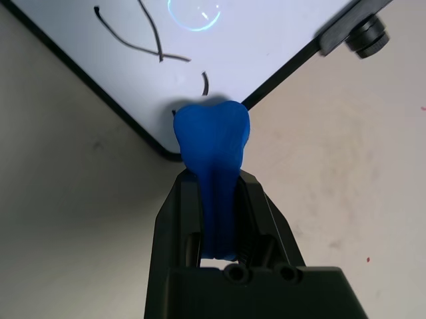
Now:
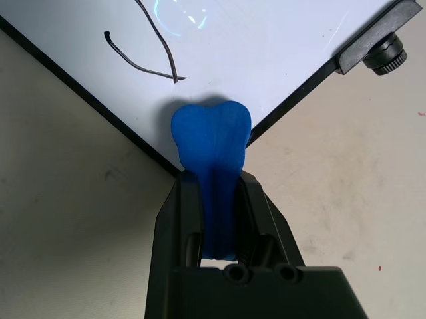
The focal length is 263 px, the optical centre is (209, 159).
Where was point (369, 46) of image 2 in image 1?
[349, 27]
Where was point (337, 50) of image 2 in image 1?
[319, 31]
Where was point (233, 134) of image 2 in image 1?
moved
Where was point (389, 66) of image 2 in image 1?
[371, 49]
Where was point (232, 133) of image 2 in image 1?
moved
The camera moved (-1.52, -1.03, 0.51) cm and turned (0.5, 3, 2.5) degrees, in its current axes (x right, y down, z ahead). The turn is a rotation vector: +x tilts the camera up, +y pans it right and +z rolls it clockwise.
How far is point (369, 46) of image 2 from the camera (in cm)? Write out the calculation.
In image 1: (349, 27)
Lens distortion: small
With the camera's turn undone = (349, 27) rotated by (-0.5, -3, -2.5) degrees = (326, 28)
Shift in x = 326 - 369 = -43 px
Pixels from centre = 326 - 209 = 117 px
Depth = (focal length × move right - pixels from centre × move ahead) / shift = (263 × (-1.52) - 117 × 0.51) / (-43) = (-399.76 - 59.67) / (-43) = -459.43 / (-43) = 10.7 cm
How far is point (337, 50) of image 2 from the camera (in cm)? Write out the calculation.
In image 1: (319, 31)
Lens distortion: small
With the camera's turn undone = (319, 31) rotated by (-0.5, -3, -2.5) degrees = (297, 32)
Shift in x = 297 - 337 = -40 px
Pixels from centre = 297 - 209 = 88 px
Depth = (focal length × move right - pixels from centre × move ahead) / shift = (263 × (-1.52) - 88 × 0.51) / (-40) = (-399.76 - 44.88) / (-40) = -444.64 / (-40) = 11.1 cm
